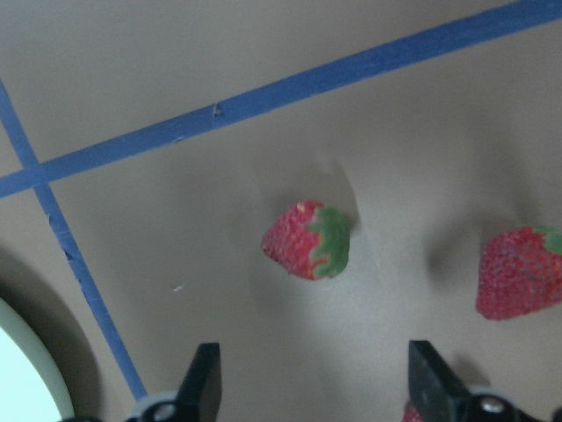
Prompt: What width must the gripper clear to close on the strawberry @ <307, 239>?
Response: My estimate is 0.034 meters.

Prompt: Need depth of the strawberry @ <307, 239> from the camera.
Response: Estimated at 0.165 meters.

